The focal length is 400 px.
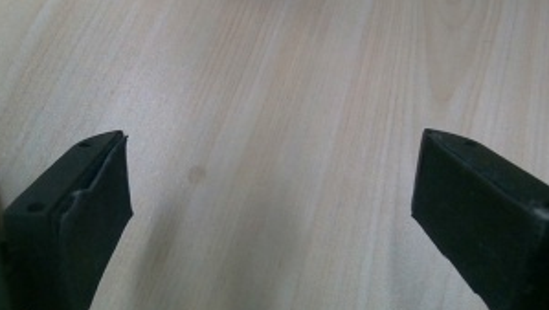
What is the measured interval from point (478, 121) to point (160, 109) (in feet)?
0.40

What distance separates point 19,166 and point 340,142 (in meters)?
0.11

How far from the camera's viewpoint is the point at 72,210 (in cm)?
6.4

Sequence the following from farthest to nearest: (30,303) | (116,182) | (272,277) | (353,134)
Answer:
(353,134), (272,277), (116,182), (30,303)

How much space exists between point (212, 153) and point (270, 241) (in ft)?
0.12

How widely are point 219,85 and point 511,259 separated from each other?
0.11m

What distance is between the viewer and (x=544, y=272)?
0.07 meters

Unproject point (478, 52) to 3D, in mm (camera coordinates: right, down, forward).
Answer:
(86, -44, 175)

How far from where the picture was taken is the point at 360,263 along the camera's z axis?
139 millimetres

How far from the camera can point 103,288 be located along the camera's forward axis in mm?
120

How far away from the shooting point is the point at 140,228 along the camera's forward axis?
127mm

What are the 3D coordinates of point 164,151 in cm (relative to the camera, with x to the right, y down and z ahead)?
(-3.8, -0.1, 13.6)

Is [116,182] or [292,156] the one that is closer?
[116,182]

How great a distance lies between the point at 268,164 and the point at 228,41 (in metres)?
0.05

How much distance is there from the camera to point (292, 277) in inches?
5.22

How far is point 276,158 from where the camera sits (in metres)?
0.14

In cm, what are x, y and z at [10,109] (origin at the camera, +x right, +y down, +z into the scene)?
(-9.3, -1.6, 13.0)

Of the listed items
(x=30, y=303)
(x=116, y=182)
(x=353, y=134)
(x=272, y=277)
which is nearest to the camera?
(x=30, y=303)

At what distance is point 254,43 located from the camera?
0.511 ft

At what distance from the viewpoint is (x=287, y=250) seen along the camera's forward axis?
0.14m

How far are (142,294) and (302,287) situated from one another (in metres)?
0.05

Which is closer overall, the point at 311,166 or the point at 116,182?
the point at 116,182

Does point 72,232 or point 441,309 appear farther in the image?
point 441,309
